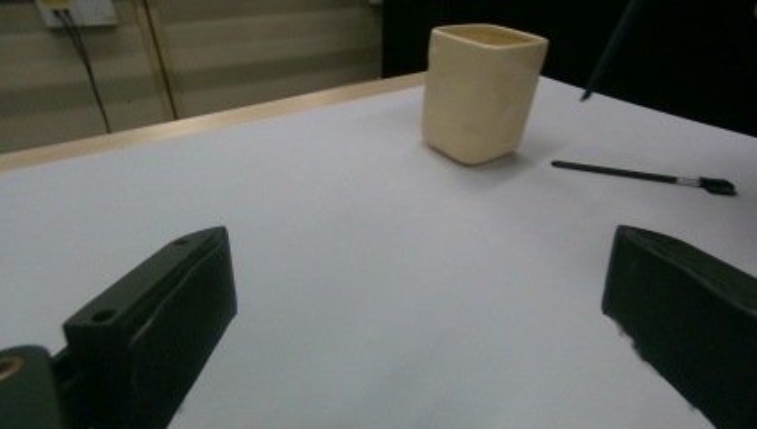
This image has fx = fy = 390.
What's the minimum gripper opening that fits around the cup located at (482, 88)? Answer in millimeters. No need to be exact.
97mm
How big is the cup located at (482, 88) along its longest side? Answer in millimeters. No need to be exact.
138mm
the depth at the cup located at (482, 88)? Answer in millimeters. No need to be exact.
322mm
